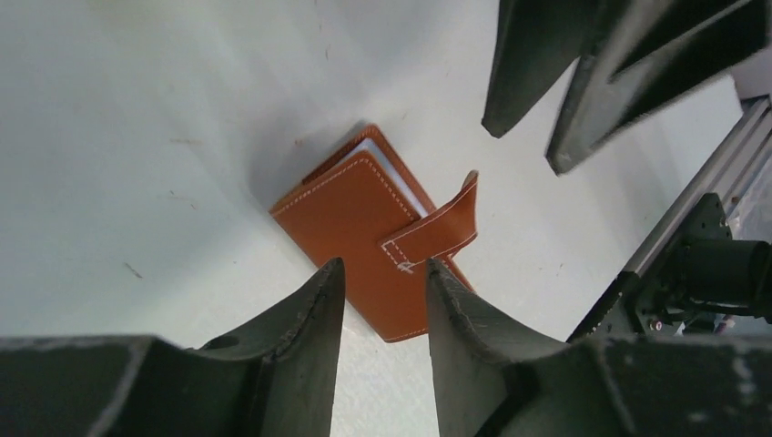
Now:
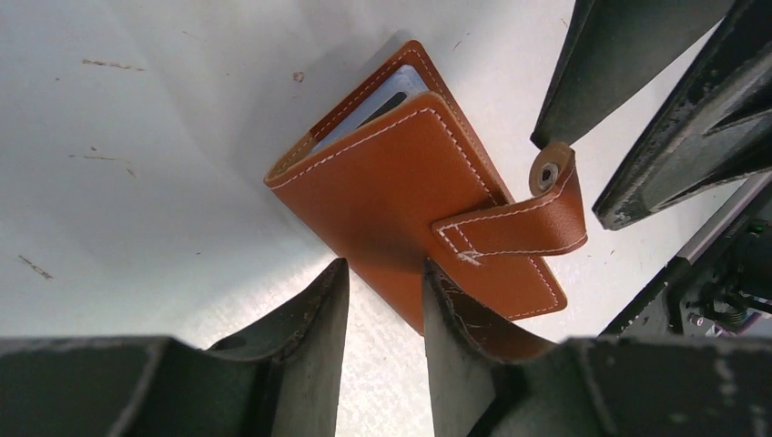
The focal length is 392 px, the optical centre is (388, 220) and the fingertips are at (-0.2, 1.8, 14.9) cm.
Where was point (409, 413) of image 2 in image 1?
[402, 404]
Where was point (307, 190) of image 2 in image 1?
[295, 217]
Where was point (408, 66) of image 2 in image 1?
[368, 139]
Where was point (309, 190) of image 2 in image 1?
[296, 217]
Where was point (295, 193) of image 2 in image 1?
[287, 219]
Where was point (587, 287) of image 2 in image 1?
[545, 296]
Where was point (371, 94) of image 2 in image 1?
[347, 154]
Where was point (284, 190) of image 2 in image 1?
[280, 217]
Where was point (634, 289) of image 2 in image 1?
[590, 299]
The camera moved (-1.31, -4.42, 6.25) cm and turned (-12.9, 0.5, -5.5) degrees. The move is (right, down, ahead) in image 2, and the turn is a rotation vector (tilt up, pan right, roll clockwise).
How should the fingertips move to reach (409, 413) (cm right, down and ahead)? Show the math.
Same point in image 1: (402, 404)
Lens distortion: small
Corrected for the turn = (402, 404) rotated by (12.9, -0.5, 5.5) degrees = (385, 305)
Disparity in y = 305 - 413 = -108 px
Pixels from centre = 305 - 220 = 85 px
Depth = (focal length * move down - pixels from centre * move ahead) / disparity = (392 * (-4.42) - 85 * 6.25) / (-108) = (-1732.64 - 531.25) / (-108) = -2263.89 / (-108) = 21.0 cm
Right of the camera = (x - centre x) * depth / focal length = (409 - 388) * 21.0 / 392 = 1.1 cm
Down from the camera = (y - centre y) * depth / focal length = (413 - 220) * 21.0 / 392 = 10.3 cm
Offset = (right, down, depth) - fingertips = (1.1, 10.3, 21.0) - (-0.2, 1.8, 14.9) = (1.3, 8.5, 6.1) cm
Between the fingers? no
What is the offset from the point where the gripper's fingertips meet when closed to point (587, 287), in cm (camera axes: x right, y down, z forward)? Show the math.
Same point in image 1: (545, 296)
Lens distortion: small
Corrected for the turn = (545, 296) rotated by (12.9, -0.5, 5.5) degrees = (534, 221)
Disparity in y = 221 - 287 = -66 px
Pixels from centre = 221 - 220 = 1 px
Depth = (focal length * move down - pixels from centre * move ahead) / disparity = (392 * (-4.42) - 1 * 6.25) / (-66) = (-1732.64 - 6.25) / (-66) = -1738.89 / (-66) = 26.3 cm
Right of the camera = (x - centre x) * depth / focal length = (587 - 388) * 26.3 / 392 = 13.4 cm
Down from the camera = (y - centre y) * depth / focal length = (287 - 220) * 26.3 / 392 = 4.5 cm
Offset = (right, down, depth) - fingertips = (13.4, 4.5, 26.3) - (-0.2, 1.8, 14.9) = (13.6, 2.7, 11.4) cm
Between the fingers? no
